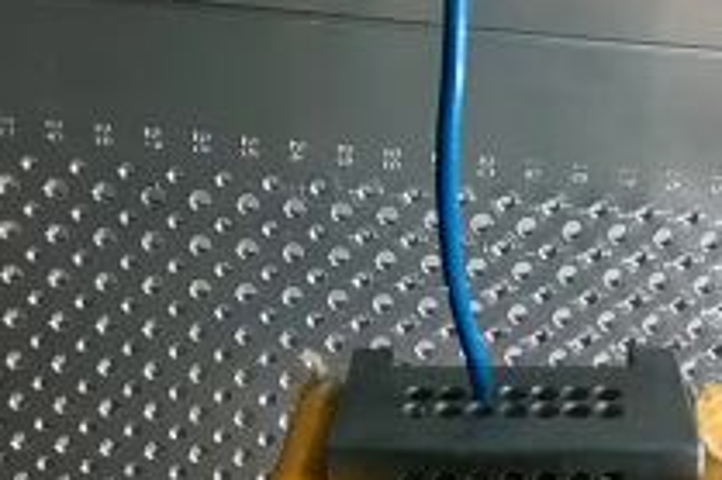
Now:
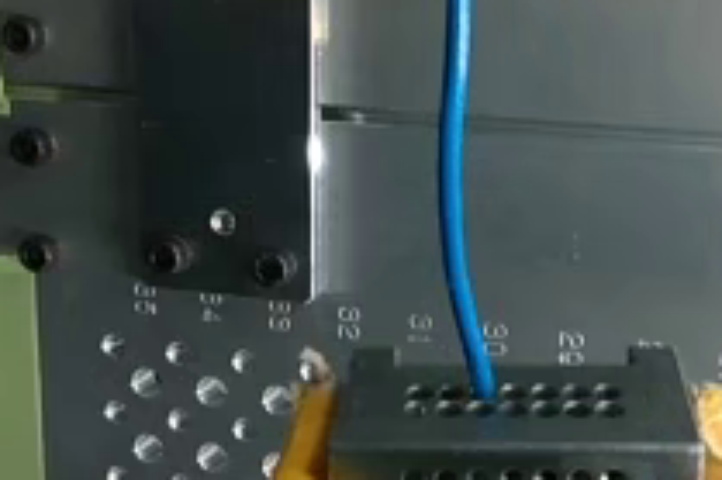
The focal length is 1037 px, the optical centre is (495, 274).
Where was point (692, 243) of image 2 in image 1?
[121, 60]
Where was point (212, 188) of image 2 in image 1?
out of view
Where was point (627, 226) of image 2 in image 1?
[80, 50]
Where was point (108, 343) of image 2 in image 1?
out of view
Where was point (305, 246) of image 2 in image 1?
out of view
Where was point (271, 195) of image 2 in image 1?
out of view
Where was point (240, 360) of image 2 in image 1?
out of view
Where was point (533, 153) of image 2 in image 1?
[18, 5]
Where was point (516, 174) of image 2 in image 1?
[8, 18]
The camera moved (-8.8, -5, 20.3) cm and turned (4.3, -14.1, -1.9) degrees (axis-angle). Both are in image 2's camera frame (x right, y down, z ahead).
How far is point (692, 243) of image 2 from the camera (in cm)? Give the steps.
Match in image 1: (121, 60)
Lens distortion: small
Without the rotation = (121, 60) rotated by (-4.3, 14.1, 1.9) degrees = (399, 142)
Parallax in x = 399 − 692 = -293 px
Pixels from centre = 399 − 495 = -96 px
Depth = (focal length × move right − pixels from centre × move ahead) / parallax = (1037 × (-8.8) − (-96) × 20.3) / (-293) = (-9125.6 − (-1948.8)) / (-293) = -7176.8 / (-293) = 24.5 cm
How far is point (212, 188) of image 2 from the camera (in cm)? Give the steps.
Match in image 1: out of view, so can't triangulate
Depth by eye ≈ 27.1 cm
